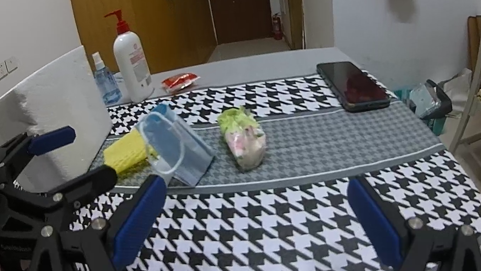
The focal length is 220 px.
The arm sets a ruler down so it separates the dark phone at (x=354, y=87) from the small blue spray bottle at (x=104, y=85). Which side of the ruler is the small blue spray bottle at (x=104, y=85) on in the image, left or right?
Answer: Left
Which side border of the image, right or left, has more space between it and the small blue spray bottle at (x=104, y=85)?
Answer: Right
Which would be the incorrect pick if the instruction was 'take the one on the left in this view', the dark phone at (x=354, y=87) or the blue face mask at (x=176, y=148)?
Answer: The dark phone
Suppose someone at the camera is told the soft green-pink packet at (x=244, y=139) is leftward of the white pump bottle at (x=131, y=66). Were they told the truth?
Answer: No
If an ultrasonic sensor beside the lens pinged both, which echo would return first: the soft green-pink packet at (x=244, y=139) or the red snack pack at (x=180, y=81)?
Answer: The soft green-pink packet
